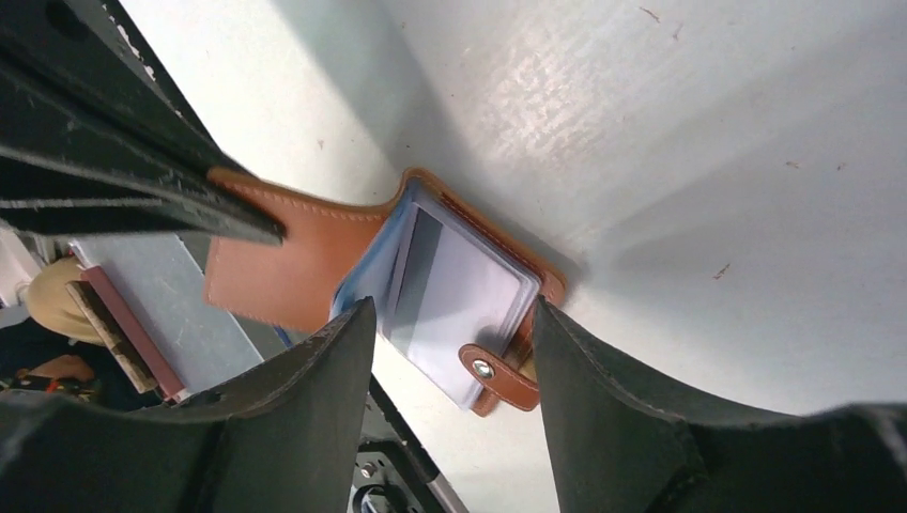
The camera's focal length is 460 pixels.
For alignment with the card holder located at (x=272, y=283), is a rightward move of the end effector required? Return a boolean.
false

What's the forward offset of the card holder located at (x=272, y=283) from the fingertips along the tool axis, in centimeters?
2.5

